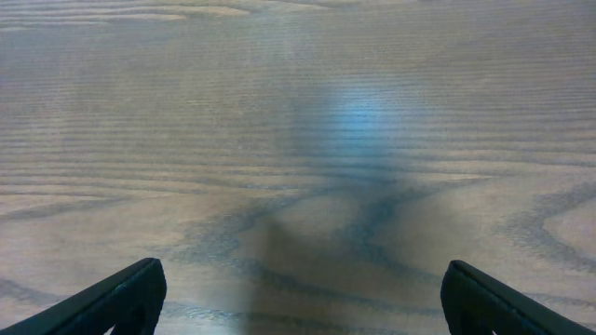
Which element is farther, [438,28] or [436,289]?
[438,28]

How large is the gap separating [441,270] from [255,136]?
0.156 metres

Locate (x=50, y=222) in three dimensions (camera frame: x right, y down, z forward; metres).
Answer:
(-0.176, 0.039, 0.211)

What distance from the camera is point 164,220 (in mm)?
208

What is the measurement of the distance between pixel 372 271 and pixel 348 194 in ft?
0.169

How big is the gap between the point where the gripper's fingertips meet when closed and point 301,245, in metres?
0.102

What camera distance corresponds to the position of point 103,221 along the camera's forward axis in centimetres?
21.0

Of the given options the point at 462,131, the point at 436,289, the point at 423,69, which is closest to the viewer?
the point at 436,289

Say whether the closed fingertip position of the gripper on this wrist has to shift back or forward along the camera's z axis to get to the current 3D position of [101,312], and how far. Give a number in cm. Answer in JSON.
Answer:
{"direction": "back", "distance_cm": 2.7}

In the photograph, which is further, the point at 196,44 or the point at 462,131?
the point at 196,44

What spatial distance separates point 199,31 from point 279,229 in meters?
0.204

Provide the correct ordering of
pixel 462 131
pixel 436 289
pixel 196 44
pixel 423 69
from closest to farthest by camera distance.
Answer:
pixel 436 289
pixel 462 131
pixel 423 69
pixel 196 44

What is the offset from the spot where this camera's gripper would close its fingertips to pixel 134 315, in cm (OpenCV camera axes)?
(-4.4, 0.7, -1.3)

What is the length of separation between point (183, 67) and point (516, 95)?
10.82 inches

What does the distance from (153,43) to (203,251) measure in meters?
0.203

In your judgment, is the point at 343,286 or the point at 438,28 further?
the point at 438,28

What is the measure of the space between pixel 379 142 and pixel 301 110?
0.066 meters

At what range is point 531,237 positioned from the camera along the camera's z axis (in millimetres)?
190

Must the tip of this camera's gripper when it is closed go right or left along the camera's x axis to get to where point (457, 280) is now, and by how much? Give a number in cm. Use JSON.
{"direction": "right", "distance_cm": 4.6}

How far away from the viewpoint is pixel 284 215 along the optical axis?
0.205 meters

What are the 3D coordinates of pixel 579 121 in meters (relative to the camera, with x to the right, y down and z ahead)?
(0.207, -0.035, 0.222)

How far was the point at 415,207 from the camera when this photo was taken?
7.96 inches

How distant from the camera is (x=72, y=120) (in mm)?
247

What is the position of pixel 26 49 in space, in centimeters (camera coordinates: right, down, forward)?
(-26.0, -11.2, 28.4)

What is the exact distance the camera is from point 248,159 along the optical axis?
0.733ft

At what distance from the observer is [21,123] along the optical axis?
24.9cm

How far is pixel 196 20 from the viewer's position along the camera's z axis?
0.289 metres
